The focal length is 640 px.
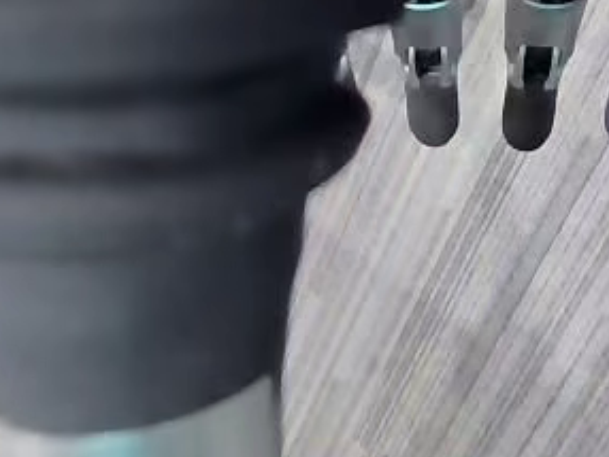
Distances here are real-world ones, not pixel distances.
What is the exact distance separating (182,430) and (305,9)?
43 millimetres

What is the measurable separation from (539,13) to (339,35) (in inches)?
3.24

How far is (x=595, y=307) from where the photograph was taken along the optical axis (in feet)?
1.849

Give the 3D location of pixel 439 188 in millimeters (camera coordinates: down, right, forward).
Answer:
(-42, 138, 649)

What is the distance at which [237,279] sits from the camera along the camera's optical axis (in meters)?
0.063

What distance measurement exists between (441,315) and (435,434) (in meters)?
0.131

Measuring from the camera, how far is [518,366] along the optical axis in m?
0.611

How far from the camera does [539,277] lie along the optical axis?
1.946ft

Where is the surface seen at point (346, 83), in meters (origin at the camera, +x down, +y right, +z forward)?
(-0.014, 0.004, 0.063)

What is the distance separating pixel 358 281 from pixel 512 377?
198mm

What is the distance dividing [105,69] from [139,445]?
0.037 meters

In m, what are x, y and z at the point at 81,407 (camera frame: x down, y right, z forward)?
(0.017, -0.021, 0.067)

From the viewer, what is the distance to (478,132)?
62.1 cm

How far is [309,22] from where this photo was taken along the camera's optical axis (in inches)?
2.17

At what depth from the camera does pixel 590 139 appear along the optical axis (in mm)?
558

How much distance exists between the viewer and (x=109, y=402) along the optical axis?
2.60 inches

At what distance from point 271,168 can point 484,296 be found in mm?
601

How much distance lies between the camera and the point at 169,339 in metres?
0.064
